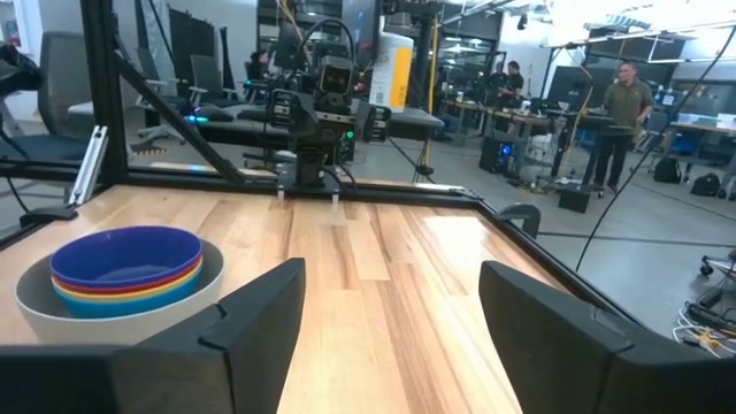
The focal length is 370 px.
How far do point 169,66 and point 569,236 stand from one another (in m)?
3.976

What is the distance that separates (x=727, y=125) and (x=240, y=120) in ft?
18.923

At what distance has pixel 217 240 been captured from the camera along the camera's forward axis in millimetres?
532

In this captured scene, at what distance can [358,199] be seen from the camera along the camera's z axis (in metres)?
0.775

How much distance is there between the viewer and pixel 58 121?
6.700ft

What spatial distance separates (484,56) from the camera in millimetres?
4846

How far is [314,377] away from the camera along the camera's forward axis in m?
0.319

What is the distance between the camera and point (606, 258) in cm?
288.7

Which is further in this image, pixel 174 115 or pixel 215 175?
pixel 215 175

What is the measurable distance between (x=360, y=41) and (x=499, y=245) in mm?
760

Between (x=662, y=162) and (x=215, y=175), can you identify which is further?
(x=662, y=162)

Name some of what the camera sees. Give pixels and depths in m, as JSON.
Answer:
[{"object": "dark blue bowl", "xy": [124, 255], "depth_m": 0.371}]

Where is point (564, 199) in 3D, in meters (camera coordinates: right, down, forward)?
(2.114, -0.111, 3.934)

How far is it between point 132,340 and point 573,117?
463.9 centimetres

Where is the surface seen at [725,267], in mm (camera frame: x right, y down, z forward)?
(2510, 399, 2578)

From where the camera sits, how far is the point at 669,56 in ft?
15.273

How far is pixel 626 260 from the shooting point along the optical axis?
9.448ft

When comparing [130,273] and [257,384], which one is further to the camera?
[130,273]
